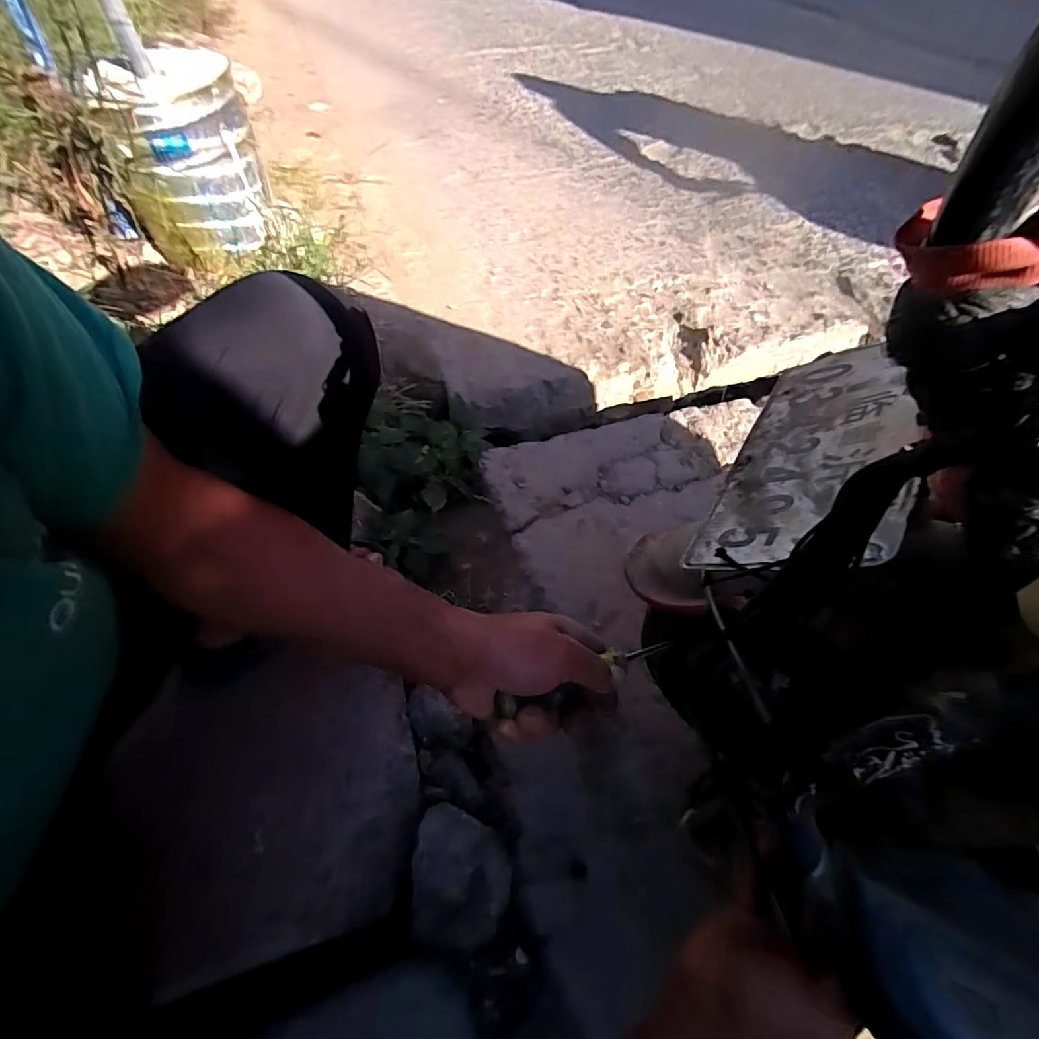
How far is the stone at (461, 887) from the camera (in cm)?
51.9
